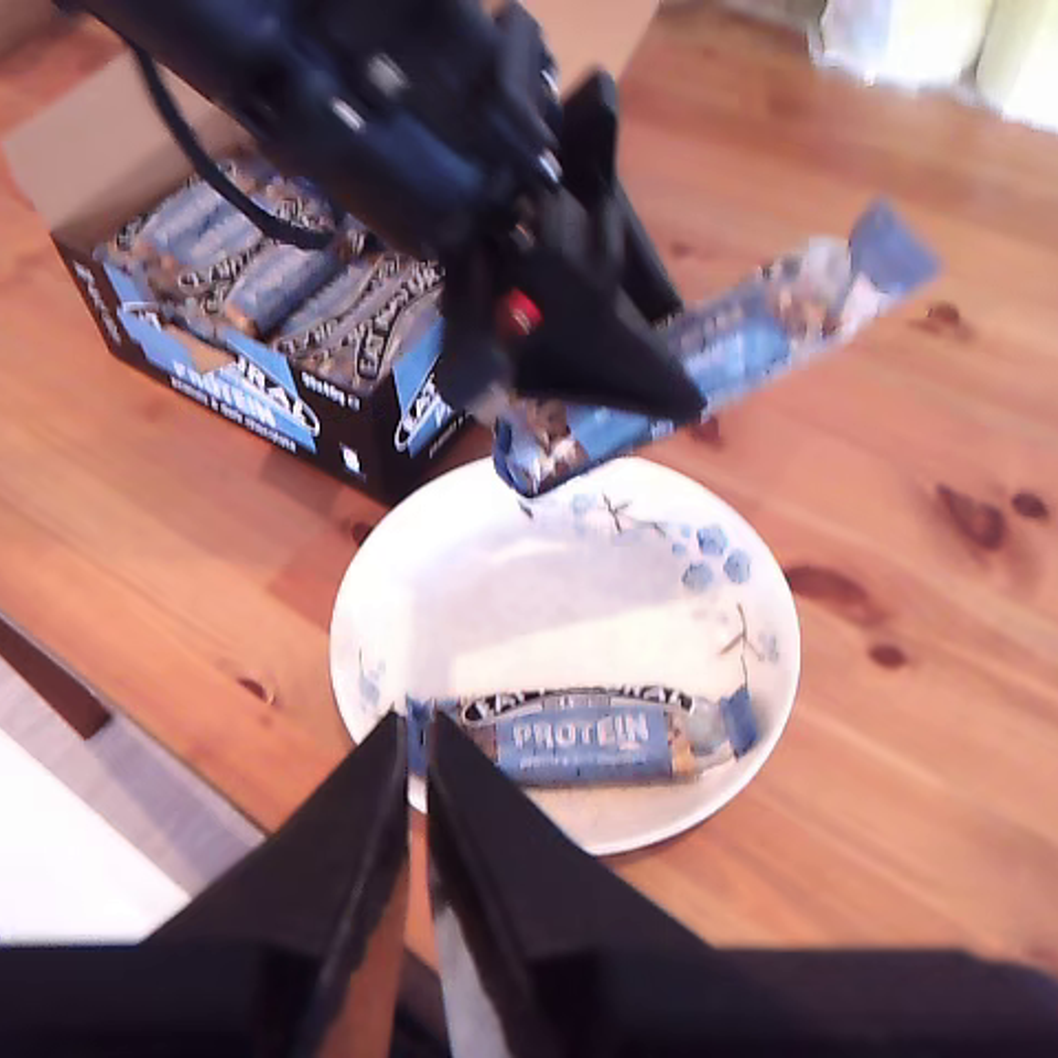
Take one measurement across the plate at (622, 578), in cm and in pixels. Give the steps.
Real span ≈ 19.2 cm
Opposite edges: (370, 537), (781, 731)
Span in pixels = √((781 − 370)² + (731 − 537)²) = 454 px
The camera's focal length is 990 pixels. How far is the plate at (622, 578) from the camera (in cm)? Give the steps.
Distance from the camera = focal length × real span / span in pixels = 990 × 19.2 / 454 = 41.9 cm
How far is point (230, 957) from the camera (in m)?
0.057
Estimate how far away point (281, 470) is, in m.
0.544
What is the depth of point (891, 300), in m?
0.272
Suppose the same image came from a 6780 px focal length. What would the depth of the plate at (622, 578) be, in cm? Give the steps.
Distance from the camera = focal length × real span / span in pixels = 6780 × 19.2 / 454 = 286.7 cm
